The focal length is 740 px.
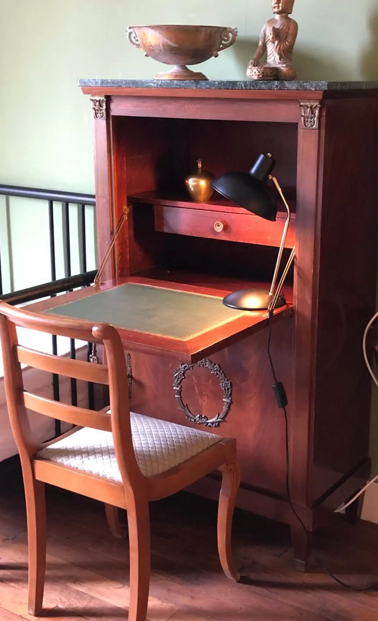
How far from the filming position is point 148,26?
1964mm

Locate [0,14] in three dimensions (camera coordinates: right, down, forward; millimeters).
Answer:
(-695, -1095, 2747)

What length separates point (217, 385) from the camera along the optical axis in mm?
2099

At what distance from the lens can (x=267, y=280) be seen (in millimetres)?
2195

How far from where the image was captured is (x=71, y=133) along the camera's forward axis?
2.70 meters

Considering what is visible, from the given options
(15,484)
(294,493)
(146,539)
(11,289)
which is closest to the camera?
(146,539)

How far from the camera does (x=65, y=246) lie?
2722 millimetres

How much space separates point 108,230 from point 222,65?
2.07 feet

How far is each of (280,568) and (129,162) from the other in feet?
4.03

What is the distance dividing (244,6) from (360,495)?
4.95 ft

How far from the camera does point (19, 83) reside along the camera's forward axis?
2.78 m

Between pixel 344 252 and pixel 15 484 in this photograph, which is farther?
pixel 15 484

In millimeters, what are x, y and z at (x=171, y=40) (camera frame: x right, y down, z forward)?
(-45, -708, 1952)

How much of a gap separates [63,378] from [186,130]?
87 cm

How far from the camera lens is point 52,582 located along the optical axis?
79.1 inches

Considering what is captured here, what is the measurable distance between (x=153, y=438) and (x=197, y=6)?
1.33m

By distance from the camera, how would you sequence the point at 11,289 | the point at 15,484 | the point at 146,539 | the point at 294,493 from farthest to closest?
1. the point at 11,289
2. the point at 15,484
3. the point at 294,493
4. the point at 146,539

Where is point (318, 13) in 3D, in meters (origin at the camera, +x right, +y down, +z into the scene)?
(0.36, -0.82, 2.05)

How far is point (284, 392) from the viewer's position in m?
1.90

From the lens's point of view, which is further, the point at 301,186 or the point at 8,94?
the point at 8,94

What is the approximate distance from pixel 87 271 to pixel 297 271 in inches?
43.6

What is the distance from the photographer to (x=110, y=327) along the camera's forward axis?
1473mm
